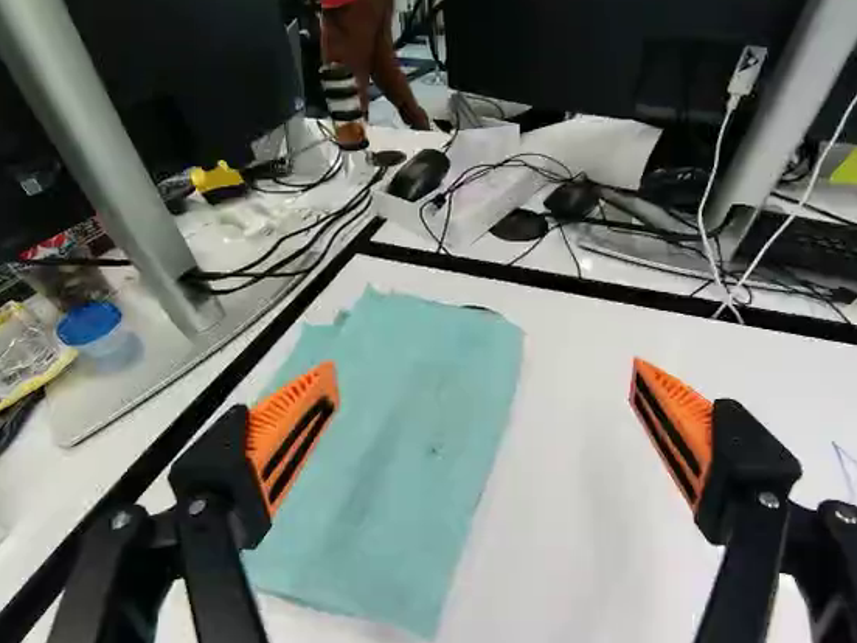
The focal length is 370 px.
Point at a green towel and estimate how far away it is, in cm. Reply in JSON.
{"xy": [415, 446], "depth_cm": 28.5}
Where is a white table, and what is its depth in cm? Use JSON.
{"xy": [592, 524], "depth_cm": 25.8}
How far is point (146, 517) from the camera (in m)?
0.105
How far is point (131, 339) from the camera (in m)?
0.429
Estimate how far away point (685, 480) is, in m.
0.132
